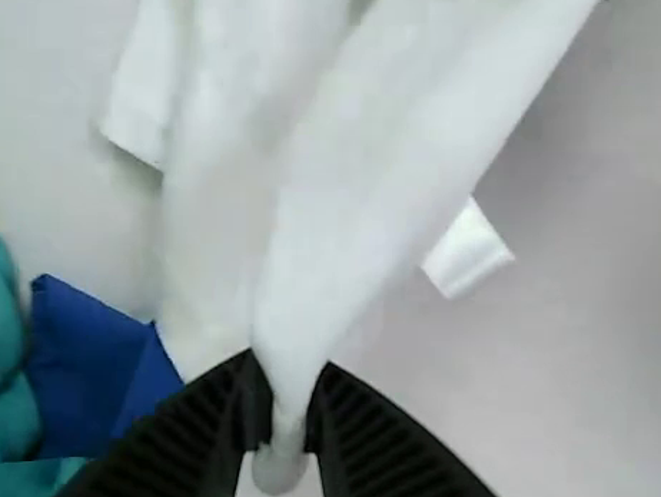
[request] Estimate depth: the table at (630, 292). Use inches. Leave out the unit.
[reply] 9
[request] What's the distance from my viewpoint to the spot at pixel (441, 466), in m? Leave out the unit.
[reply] 0.10
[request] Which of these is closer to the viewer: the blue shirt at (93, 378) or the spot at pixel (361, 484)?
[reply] spot at pixel (361, 484)
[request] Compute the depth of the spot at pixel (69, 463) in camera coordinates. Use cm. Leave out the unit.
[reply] 24
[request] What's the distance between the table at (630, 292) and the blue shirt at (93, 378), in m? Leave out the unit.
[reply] 0.19
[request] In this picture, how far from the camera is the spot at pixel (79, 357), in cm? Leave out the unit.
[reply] 24
